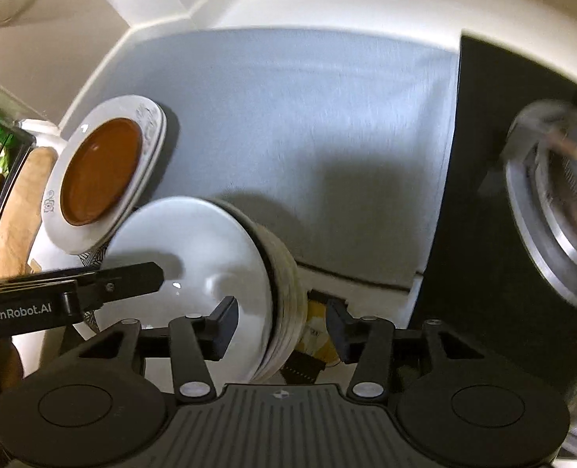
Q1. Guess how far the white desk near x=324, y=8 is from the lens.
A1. Roughly 32.1 centimetres

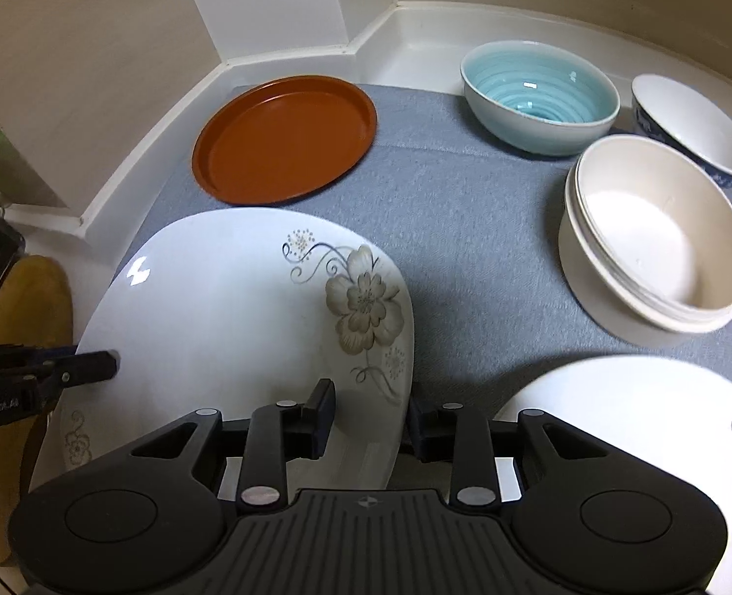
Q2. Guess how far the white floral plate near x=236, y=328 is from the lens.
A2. Roughly 18.6 centimetres

